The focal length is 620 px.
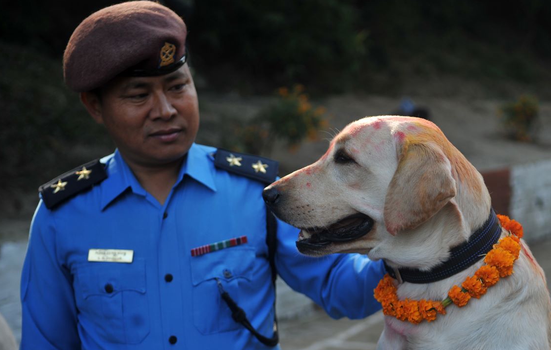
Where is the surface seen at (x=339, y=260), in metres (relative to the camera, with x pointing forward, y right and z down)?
(2.40, 0.25, 0.33)

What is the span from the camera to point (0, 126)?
18.8 feet

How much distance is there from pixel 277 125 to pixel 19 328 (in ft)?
14.0

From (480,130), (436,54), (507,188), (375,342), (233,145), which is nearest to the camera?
(375,342)

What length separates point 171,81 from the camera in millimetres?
2363

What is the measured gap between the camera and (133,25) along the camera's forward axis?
2261mm

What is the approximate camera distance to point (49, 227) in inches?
92.6

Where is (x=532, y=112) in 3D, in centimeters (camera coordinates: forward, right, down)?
(1228, 509, -125)

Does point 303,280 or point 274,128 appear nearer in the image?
point 303,280

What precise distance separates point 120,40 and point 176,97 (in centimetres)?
30

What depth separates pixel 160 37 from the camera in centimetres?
227

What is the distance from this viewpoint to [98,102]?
2460 mm

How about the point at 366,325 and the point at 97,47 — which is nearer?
the point at 97,47

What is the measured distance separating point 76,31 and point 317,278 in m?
1.32

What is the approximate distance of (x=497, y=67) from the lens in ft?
56.8

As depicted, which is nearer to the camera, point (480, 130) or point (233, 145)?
point (233, 145)

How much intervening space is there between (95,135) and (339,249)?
476 cm

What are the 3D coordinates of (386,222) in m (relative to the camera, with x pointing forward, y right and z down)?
(1.98, 0.36, 0.15)

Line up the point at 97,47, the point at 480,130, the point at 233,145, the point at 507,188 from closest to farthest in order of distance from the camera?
1. the point at 97,47
2. the point at 233,145
3. the point at 507,188
4. the point at 480,130

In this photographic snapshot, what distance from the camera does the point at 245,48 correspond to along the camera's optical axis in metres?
11.0

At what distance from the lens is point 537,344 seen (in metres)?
1.88

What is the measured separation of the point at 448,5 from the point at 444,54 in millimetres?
1589

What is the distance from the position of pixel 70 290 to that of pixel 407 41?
14.9 meters
